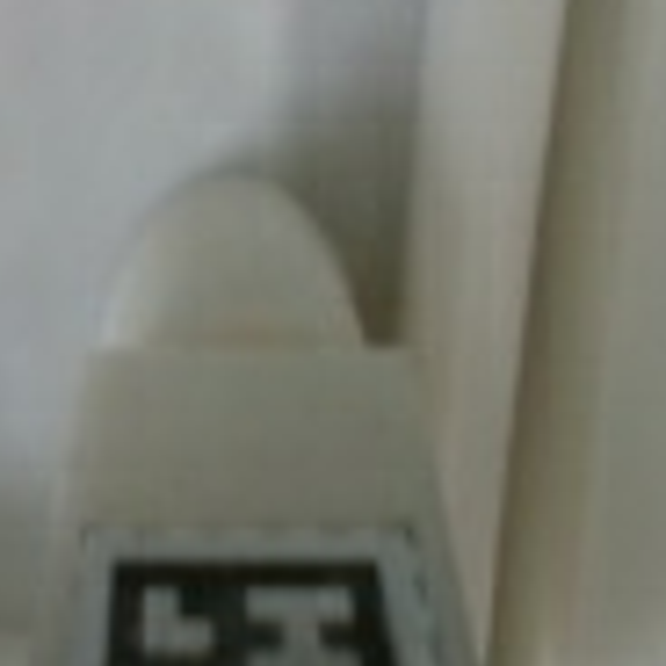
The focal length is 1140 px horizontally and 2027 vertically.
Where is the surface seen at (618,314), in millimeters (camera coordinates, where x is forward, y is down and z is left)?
(118, -1, -28)

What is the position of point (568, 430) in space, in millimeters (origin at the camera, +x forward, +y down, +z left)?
(120, 6, -23)

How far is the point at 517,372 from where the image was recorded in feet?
0.388

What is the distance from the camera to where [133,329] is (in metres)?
0.128

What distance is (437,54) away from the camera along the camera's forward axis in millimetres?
132

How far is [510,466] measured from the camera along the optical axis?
12.0 centimetres

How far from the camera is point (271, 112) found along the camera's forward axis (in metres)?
0.136

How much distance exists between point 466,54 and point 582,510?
29 mm

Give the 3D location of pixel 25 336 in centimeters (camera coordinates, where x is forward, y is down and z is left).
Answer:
(13.6, 0.0, 3.7)

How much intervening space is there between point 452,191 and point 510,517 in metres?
0.020

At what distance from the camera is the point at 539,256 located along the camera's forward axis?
0.117m

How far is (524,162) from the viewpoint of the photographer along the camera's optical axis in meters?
0.115

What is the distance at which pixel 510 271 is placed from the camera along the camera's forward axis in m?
0.116

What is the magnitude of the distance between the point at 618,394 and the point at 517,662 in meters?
0.019

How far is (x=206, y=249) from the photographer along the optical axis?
0.422 feet

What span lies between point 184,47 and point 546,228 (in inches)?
1.71
